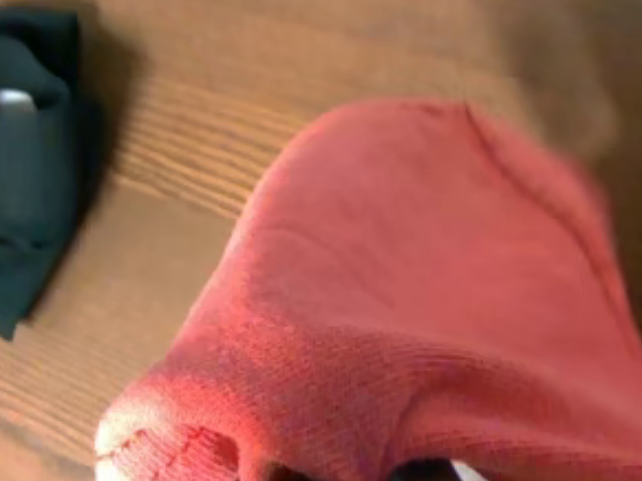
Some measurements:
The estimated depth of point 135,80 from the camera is 53 centimeters.
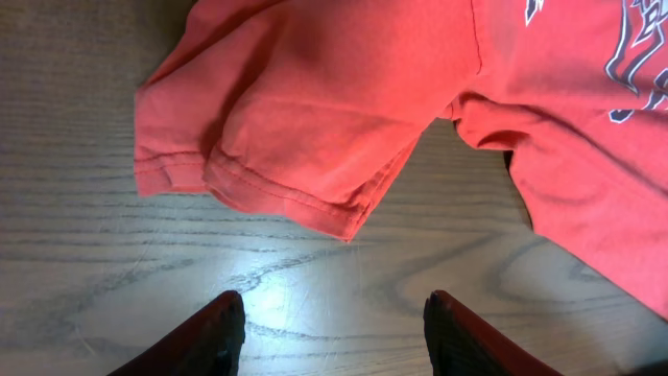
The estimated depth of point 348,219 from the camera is 21 centimeters.
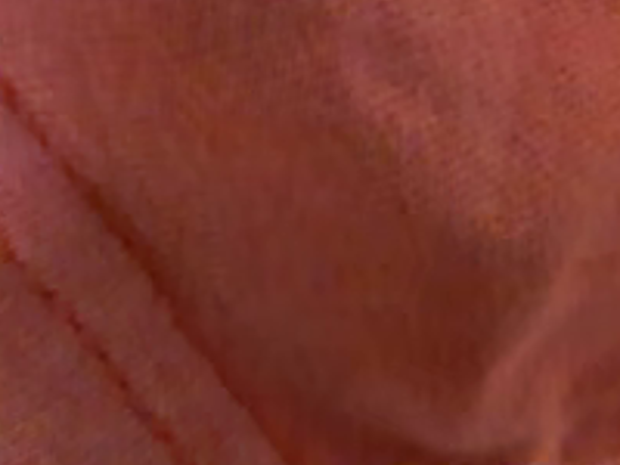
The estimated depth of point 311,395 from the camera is 10 centimeters.
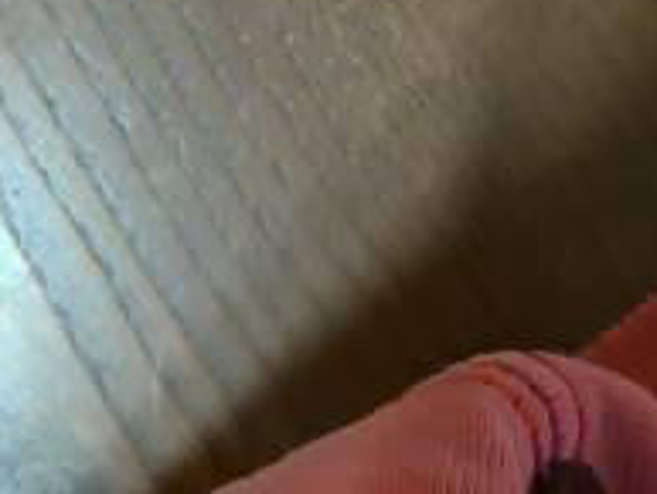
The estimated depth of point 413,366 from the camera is 20 centimeters.
